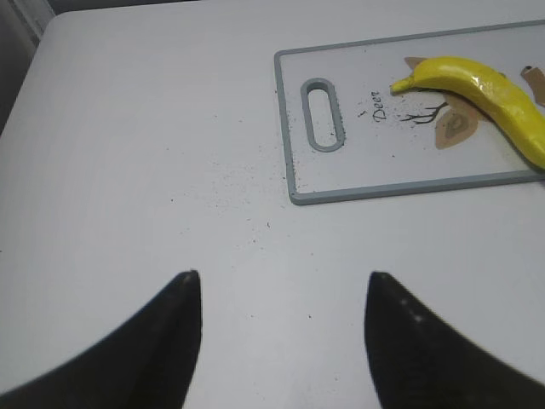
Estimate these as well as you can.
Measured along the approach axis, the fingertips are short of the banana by 36 centimetres.
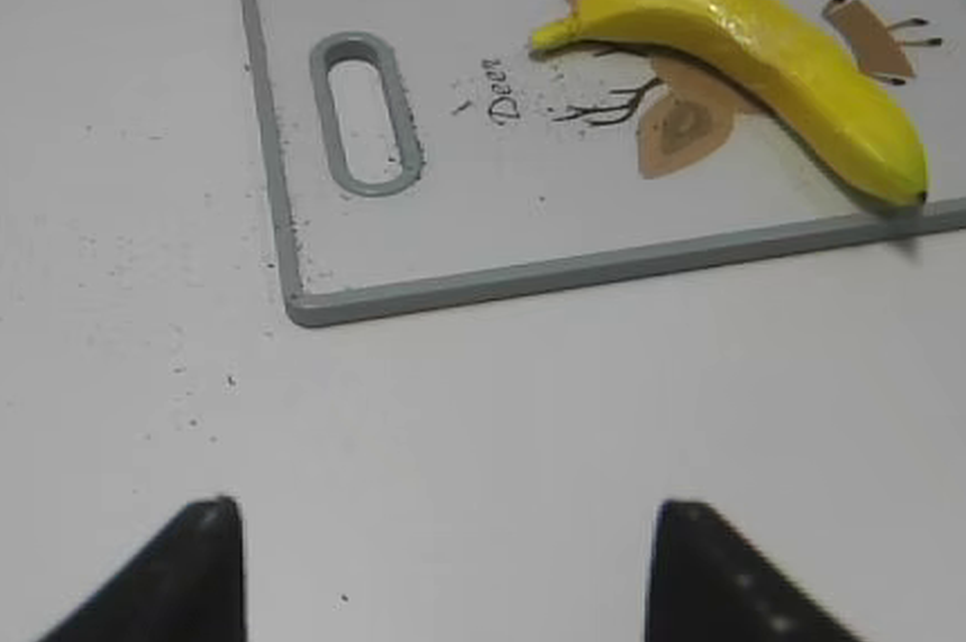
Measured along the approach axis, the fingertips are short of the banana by 40 centimetres.
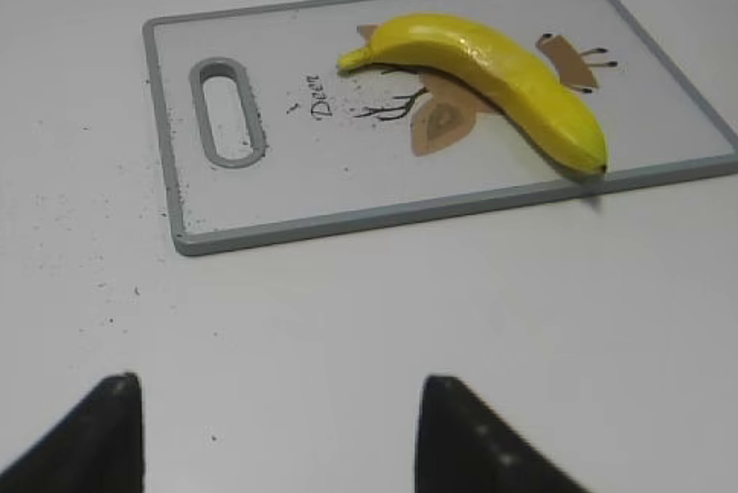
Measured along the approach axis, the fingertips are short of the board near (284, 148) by 36 centimetres.
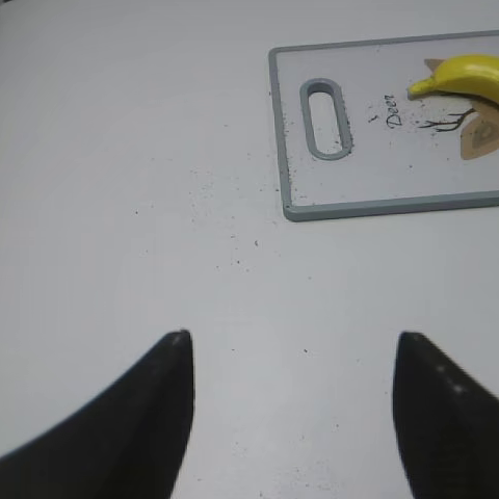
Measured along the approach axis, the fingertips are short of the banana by 37 centimetres.
